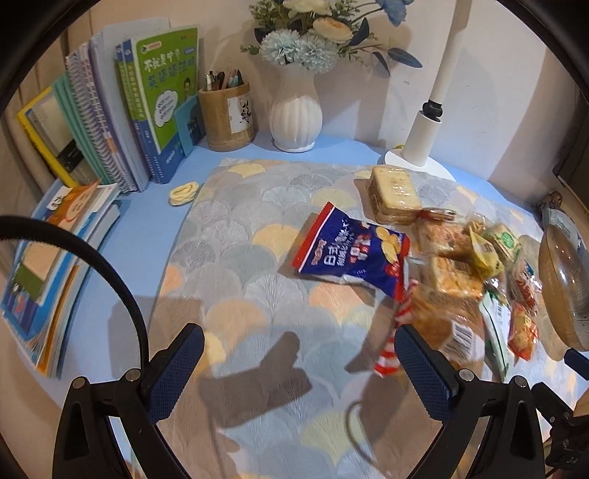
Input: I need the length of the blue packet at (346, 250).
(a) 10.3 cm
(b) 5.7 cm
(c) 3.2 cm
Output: a
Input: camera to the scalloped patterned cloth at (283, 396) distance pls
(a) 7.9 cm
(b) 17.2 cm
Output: b
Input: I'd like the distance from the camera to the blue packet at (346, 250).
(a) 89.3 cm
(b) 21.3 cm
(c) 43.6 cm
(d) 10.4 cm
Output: b
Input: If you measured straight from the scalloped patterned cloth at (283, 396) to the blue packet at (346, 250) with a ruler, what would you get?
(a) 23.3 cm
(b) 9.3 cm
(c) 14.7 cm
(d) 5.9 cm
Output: c
